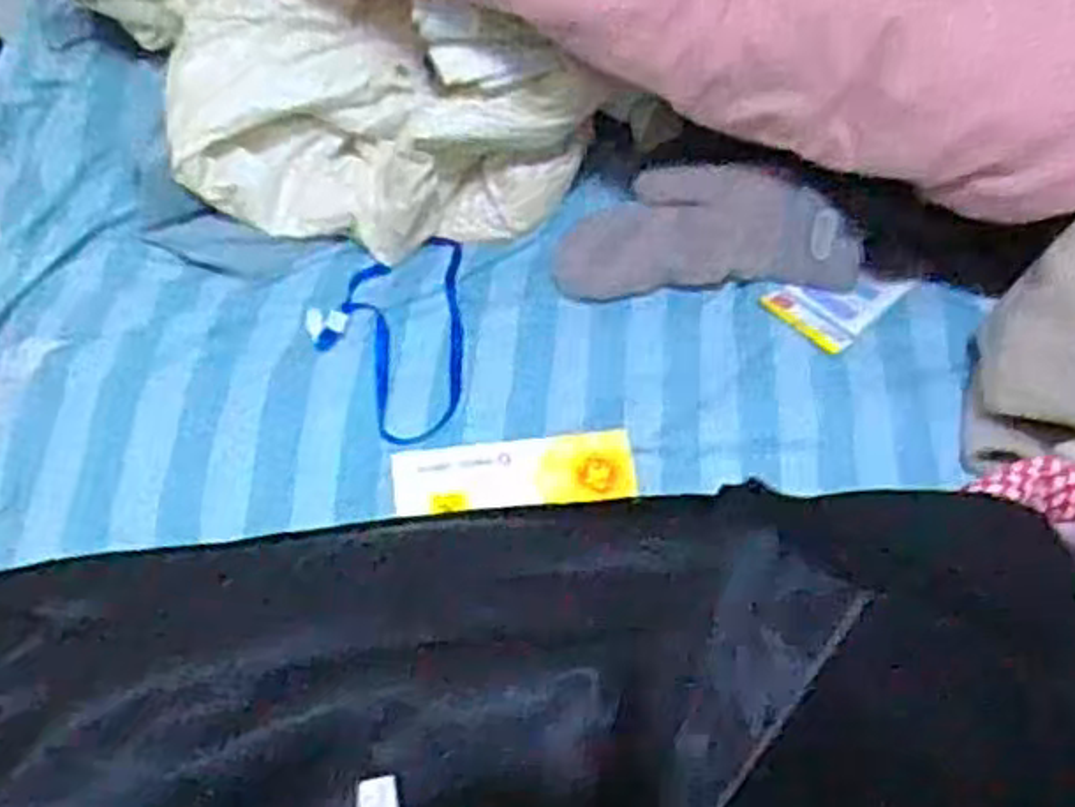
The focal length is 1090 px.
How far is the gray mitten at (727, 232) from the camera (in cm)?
77.6
